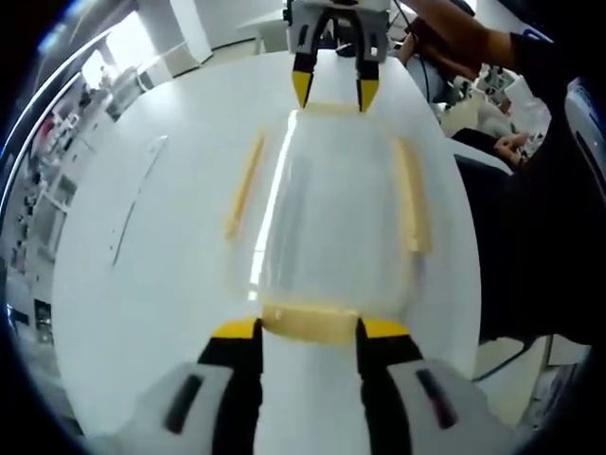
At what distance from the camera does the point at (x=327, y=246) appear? approx. 21.7 cm
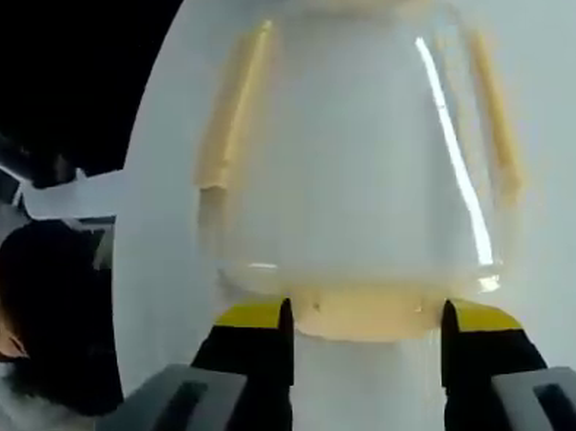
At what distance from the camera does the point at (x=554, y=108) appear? approx. 16.5 cm
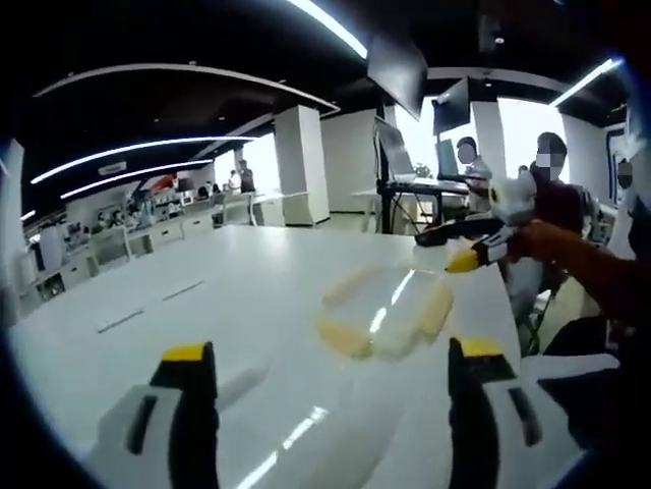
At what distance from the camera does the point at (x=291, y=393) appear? approx. 16.3 cm
